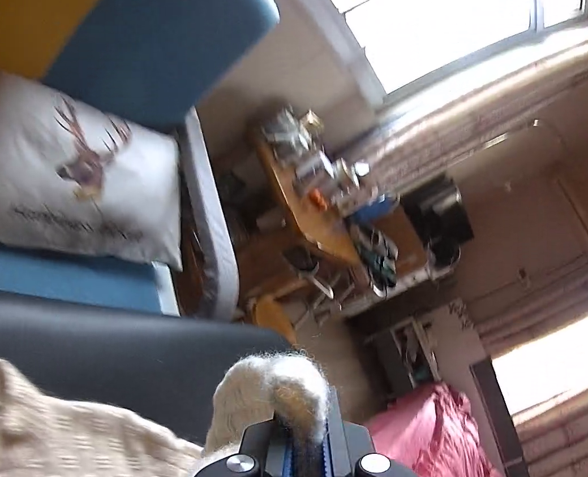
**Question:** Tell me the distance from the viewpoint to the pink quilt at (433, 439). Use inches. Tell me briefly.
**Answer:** About 54.7 inches from the camera.

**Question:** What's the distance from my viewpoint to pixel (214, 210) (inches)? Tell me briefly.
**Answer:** Approximately 28.3 inches.

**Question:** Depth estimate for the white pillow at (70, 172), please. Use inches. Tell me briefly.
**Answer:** The camera is 19.7 inches from the white pillow at (70, 172).

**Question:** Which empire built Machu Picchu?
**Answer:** The Inca Empire built Machu Picchu.

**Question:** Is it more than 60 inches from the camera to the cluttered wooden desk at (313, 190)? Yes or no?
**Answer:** No

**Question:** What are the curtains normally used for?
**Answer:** Blocking light and giving privacy

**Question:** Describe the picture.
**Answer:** A tilted view of a sunlit room shows a printed cushion on a blue seat, a cluttered wooden desk, curtained windows and a bright pink cover, with cream knitted fabric close to the camera.

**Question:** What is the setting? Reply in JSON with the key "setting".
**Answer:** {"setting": "a furnished room in a home"}

